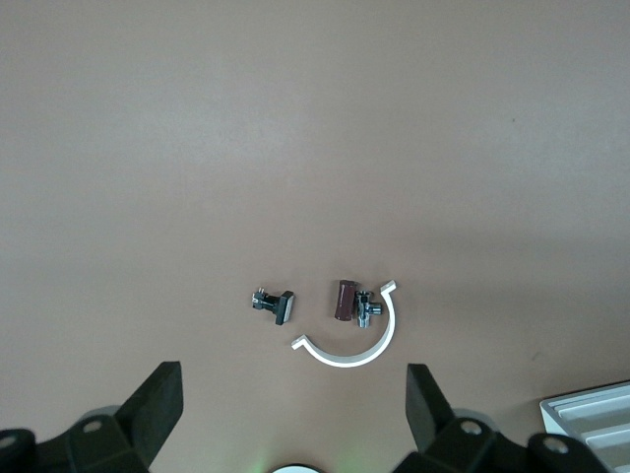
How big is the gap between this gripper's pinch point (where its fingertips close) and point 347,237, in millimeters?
463

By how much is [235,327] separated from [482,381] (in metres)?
0.431

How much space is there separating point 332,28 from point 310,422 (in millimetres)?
651

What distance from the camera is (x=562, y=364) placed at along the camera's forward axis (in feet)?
2.061

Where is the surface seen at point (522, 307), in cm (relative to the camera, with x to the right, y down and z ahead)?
(33.3, 10.9, 61.8)

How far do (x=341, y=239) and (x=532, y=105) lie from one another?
0.352 m

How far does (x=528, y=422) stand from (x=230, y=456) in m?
0.530

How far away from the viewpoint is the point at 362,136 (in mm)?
592

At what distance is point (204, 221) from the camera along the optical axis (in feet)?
2.066

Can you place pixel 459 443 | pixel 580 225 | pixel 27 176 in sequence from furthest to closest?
1. pixel 27 176
2. pixel 580 225
3. pixel 459 443

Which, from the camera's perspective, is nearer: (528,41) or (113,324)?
(528,41)

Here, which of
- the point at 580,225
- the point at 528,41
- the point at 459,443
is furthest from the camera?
the point at 580,225

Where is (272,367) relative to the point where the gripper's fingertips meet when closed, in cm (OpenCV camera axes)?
(-7.0, 15.8, 50.0)

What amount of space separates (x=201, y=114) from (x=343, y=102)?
0.735 feet

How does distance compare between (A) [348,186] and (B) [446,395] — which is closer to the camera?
(A) [348,186]

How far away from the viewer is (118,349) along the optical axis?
67.8 cm

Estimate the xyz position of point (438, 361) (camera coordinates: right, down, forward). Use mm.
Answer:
(203, 203, 642)

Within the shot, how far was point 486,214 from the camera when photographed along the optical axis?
0.598 metres

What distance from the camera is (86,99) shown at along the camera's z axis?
1.995ft

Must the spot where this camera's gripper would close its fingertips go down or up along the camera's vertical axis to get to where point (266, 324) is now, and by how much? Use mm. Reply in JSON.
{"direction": "down", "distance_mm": 81}

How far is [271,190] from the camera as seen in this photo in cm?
61.5

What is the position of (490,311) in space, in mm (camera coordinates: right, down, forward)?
(283, 116, 622)

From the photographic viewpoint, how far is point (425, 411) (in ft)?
0.396

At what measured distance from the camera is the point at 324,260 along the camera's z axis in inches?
24.71

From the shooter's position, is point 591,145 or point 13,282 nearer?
point 591,145

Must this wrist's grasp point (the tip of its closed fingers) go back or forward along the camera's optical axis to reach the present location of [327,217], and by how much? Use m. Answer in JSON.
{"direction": "forward", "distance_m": 0.452}

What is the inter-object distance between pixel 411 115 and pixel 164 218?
0.430m
